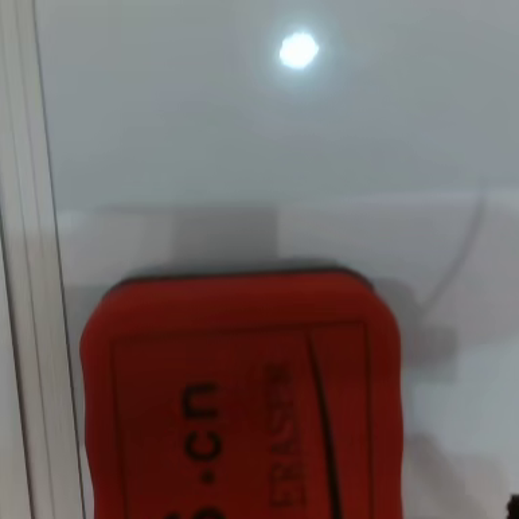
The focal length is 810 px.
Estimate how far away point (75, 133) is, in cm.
15.5
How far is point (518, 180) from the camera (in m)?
0.159
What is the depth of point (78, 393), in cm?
16.6
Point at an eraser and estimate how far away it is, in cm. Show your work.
Pixel: (241, 443)
Endpoints: (89, 460), (402, 455)
Apparent size = sqrt((402 - 89)^2 + (460 - 455)^2) = 313 px
Actual size ≈ 5.6 cm
Distance from the camera = focal length * actual size / apparent size = 810 * 5.6 / 313 = 14.5 cm
